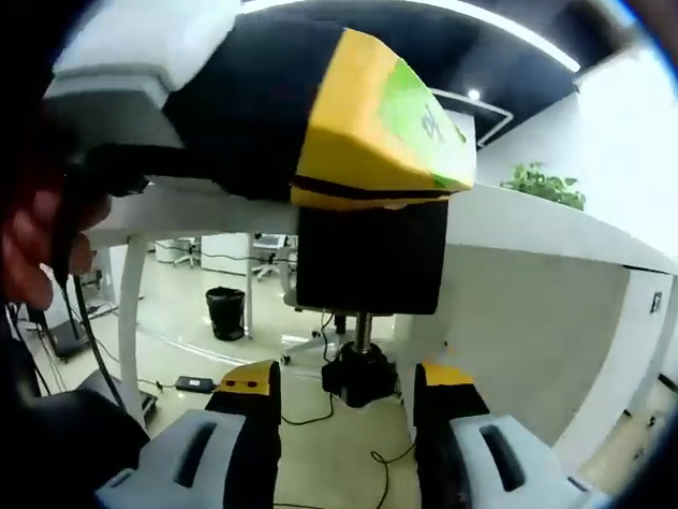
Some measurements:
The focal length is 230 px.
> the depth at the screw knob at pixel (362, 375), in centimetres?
9.4 centimetres
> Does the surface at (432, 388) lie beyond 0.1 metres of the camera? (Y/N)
N
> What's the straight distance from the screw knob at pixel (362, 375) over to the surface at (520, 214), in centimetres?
9.7 centimetres
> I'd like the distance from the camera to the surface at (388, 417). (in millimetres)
696 millimetres
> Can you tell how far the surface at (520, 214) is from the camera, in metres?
0.066 metres
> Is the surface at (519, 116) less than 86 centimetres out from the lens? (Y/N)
N
